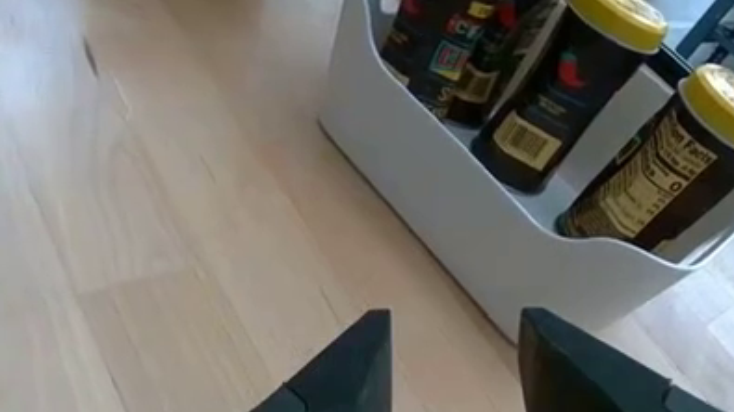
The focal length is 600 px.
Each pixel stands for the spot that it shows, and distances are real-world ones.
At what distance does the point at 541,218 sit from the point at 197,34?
21.1 cm

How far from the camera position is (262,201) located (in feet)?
0.89

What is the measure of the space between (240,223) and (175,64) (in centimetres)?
10.6

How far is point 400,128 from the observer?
0.879 ft

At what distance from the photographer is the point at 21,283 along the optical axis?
20.9cm

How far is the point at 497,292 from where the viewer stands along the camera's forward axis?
25.7 cm

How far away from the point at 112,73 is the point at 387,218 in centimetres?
14.6

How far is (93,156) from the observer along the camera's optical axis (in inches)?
10.08

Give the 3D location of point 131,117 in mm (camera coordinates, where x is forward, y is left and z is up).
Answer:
(278, 105, 39)

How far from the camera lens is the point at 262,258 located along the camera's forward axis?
249 mm

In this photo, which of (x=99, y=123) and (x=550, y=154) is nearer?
(x=99, y=123)

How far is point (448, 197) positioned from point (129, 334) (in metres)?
0.14

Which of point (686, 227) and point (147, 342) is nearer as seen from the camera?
point (147, 342)

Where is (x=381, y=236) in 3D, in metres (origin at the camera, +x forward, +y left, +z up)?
(0.281, -0.007, -0.014)

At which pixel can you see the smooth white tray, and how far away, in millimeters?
(502, 225), 241 millimeters

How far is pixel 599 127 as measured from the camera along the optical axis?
333mm

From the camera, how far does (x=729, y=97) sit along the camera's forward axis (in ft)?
0.79

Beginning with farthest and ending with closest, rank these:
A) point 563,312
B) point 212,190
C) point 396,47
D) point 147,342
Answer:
point 396,47
point 212,190
point 563,312
point 147,342
